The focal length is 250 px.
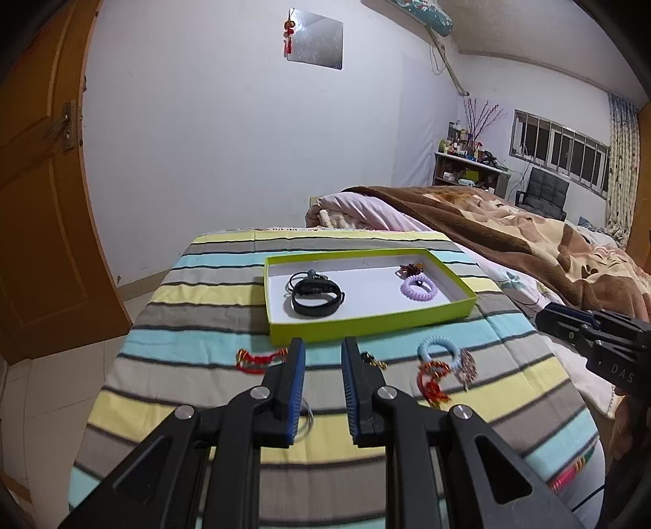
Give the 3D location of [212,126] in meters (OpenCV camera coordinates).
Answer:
(-0.534, -0.746, 0.969)

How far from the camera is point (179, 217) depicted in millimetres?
1101

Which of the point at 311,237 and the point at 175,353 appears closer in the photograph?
the point at 175,353

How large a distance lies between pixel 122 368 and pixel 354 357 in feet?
0.884

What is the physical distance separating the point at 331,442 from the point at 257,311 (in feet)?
0.614

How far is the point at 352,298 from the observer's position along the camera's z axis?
339mm

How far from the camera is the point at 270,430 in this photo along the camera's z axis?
6.5 centimetres

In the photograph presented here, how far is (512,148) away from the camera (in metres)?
1.730

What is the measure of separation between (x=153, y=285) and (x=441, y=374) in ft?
4.511

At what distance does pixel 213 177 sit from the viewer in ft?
3.639

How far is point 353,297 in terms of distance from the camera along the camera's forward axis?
1.125ft

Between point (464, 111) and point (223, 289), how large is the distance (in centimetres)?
297.1

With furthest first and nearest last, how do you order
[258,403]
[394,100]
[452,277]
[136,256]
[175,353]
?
[394,100] > [136,256] > [452,277] > [175,353] > [258,403]

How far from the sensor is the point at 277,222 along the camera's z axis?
1.471 metres

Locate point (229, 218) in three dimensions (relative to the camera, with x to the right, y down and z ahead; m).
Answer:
(-0.505, -0.336, 1.274)

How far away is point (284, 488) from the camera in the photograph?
0.452 feet

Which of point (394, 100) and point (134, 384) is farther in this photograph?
point (394, 100)

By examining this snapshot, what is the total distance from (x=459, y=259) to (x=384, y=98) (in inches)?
64.54

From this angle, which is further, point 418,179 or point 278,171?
point 418,179

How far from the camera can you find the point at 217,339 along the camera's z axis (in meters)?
0.263

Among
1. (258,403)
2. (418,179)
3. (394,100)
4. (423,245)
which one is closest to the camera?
(258,403)

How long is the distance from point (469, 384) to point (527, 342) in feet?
0.480

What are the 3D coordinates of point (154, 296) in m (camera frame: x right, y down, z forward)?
(-0.253, 0.026, 0.316)
